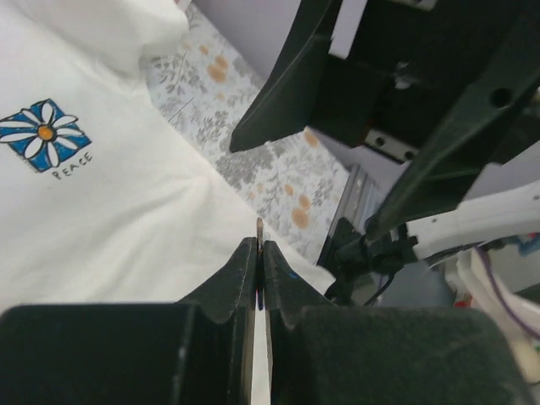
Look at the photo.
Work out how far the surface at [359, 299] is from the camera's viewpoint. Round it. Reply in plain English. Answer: Relative to the camera, the surface at [359, 299] sits at a depth of 58 cm.
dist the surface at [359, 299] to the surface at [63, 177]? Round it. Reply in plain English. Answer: Measured point to point, the surface at [359, 299] and the surface at [63, 177] are 48 cm apart.
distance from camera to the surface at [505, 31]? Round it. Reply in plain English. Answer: From the look of it, the surface at [505, 31] is 16 cm from the camera.
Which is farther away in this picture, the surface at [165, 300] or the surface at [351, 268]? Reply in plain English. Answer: From the camera's viewpoint, the farther of the surface at [165, 300] and the surface at [351, 268] is the surface at [351, 268].
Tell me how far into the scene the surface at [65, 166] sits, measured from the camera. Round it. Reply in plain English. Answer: The distance between the lens and the surface at [65, 166] is 36 cm.
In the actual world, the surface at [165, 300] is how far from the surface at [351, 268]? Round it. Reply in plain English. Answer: The actual distance between the surface at [165, 300] and the surface at [351, 268] is close to 32 cm.
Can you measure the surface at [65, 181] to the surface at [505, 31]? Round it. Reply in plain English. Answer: Measured in 3D, the distance from the surface at [65, 181] to the surface at [505, 31] is 39 cm.
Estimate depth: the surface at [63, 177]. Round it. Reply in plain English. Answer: Seen from the camera, the surface at [63, 177] lies at a depth of 35 cm.
